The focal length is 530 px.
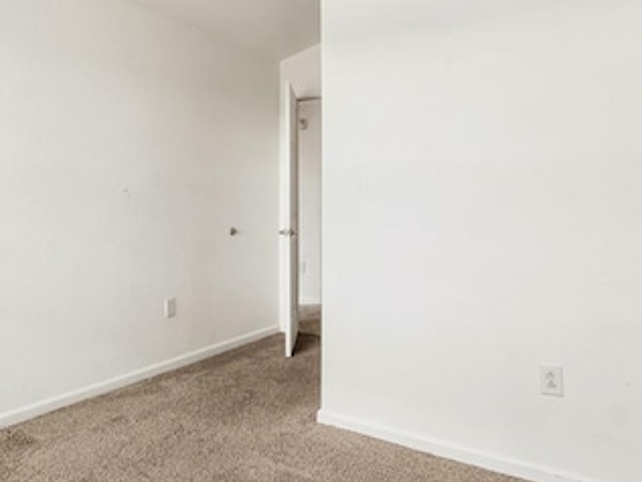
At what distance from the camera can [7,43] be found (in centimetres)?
225

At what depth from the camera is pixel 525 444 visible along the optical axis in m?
2.25

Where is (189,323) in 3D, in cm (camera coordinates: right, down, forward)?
(-88, 54, 344)

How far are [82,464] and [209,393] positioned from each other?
0.91m

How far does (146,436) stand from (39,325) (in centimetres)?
78

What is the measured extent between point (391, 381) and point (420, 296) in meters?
0.41

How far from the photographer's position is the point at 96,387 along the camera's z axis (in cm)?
279

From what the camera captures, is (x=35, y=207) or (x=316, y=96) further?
(x=316, y=96)

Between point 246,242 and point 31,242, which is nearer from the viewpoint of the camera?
point 31,242

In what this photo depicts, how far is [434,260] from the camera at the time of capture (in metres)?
2.36

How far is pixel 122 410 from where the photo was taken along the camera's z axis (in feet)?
8.55

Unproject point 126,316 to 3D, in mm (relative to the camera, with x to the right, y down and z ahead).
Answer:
(-1142, 441, 2978)

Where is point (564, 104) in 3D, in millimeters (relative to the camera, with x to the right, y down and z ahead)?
(859, -508, 2102)

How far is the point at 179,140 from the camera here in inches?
130

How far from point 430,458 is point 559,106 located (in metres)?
1.46

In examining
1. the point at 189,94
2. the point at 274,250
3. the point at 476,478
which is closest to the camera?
the point at 476,478

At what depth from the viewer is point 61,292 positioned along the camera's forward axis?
2593 millimetres

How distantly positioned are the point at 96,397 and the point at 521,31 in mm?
2637

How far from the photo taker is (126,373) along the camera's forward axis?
9.79 feet

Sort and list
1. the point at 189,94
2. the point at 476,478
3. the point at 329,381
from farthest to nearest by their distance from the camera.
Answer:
the point at 189,94
the point at 329,381
the point at 476,478

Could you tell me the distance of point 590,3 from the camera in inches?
80.7

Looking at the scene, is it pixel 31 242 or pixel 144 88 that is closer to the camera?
pixel 31 242

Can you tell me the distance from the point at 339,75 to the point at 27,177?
1.59 m
